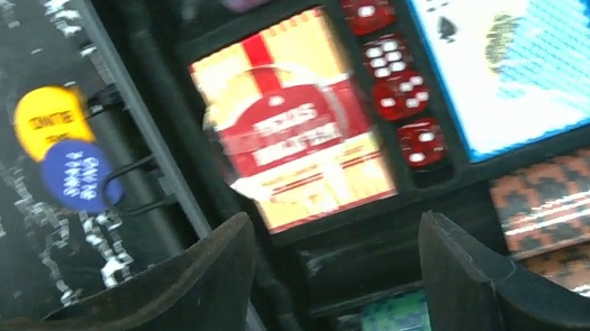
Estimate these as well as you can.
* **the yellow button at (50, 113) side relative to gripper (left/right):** Left
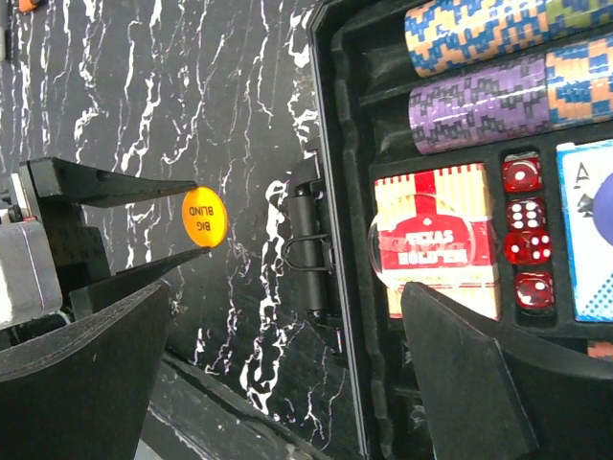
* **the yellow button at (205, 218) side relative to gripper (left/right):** Left
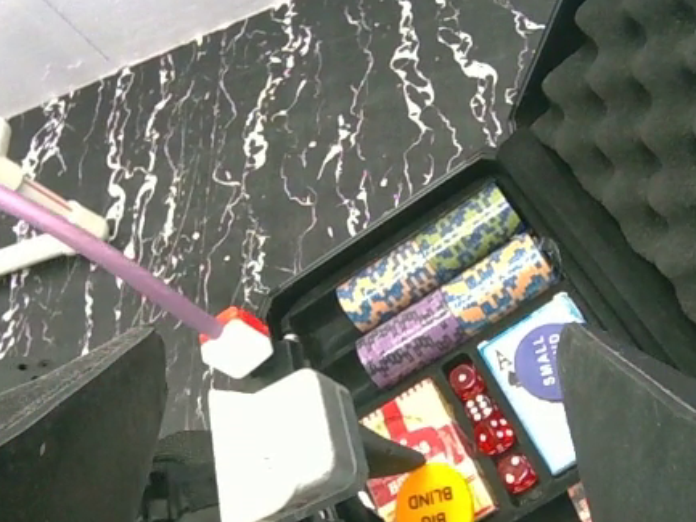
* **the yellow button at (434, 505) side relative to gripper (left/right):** Right
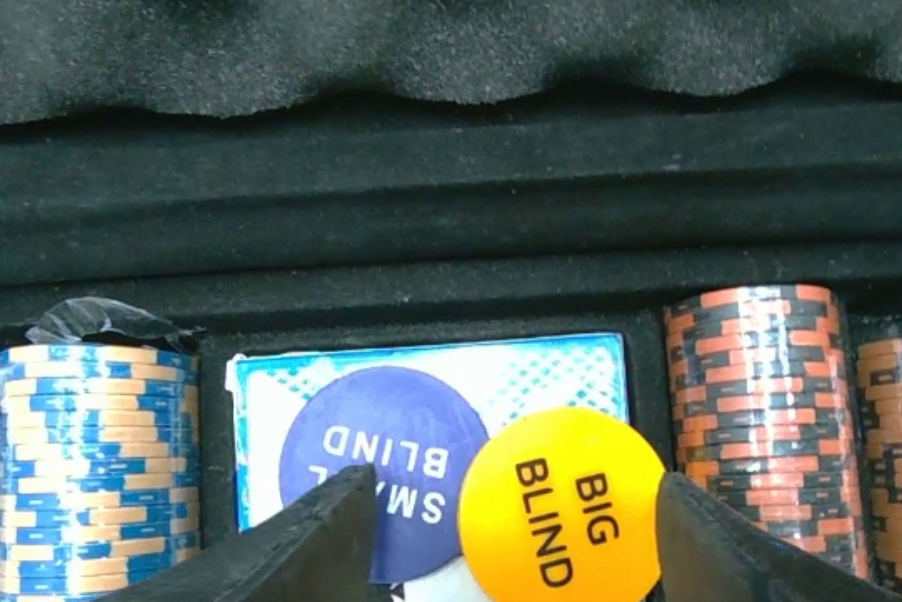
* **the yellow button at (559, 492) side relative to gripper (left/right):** Right
